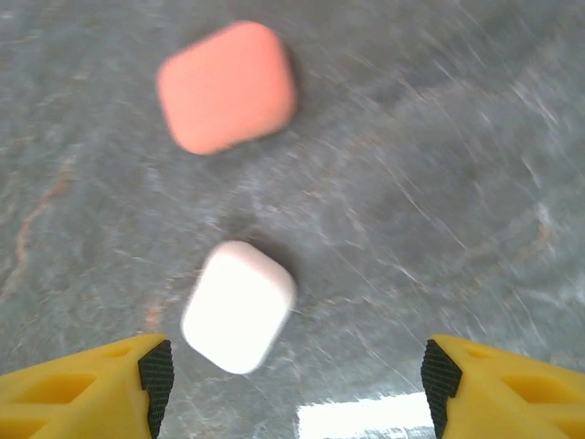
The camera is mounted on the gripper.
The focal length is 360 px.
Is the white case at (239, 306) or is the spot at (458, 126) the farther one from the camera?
white case at (239, 306)
